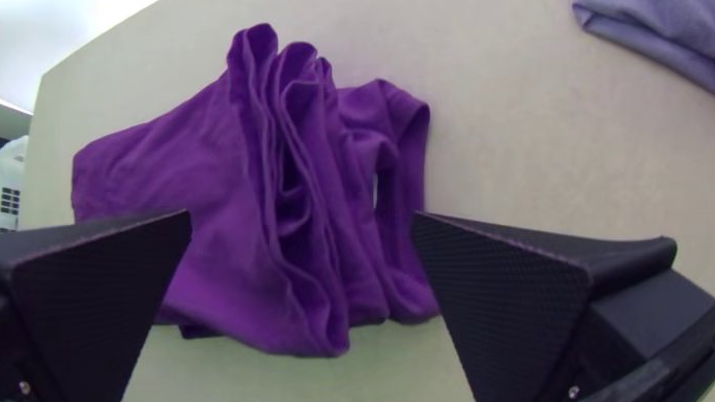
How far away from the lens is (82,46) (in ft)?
1.520

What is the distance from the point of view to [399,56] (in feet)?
0.761

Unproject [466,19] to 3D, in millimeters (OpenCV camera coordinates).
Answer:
(80, -121, 215)

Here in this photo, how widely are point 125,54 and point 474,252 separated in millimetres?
470

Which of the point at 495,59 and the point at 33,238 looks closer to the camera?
the point at 33,238

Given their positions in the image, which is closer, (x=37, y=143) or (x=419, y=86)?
(x=419, y=86)

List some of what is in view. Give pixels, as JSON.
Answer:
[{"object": "shirt", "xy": [221, 194]}]

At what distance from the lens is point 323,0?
10.11 inches

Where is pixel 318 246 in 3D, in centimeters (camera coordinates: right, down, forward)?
(-1.7, 2.0, 15.9)

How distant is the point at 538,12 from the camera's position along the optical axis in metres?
0.197

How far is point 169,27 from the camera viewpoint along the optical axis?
1.079 feet

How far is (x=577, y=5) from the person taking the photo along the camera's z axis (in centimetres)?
17.7

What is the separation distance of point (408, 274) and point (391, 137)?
0.080m

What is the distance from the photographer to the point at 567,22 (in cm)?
18.9

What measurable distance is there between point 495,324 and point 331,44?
23.6 centimetres

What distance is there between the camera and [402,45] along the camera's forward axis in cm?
23.1

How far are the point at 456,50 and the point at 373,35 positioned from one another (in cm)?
6.3

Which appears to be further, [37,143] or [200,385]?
[37,143]
